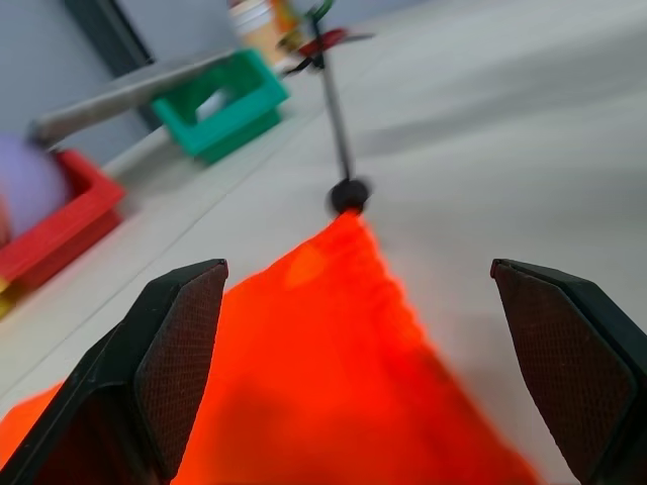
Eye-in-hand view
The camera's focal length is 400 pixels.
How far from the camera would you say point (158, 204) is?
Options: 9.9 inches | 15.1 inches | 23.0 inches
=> 15.1 inches
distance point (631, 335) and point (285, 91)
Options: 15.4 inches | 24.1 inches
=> 15.4 inches
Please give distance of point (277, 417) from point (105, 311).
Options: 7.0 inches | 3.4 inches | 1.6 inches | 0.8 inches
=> 7.0 inches
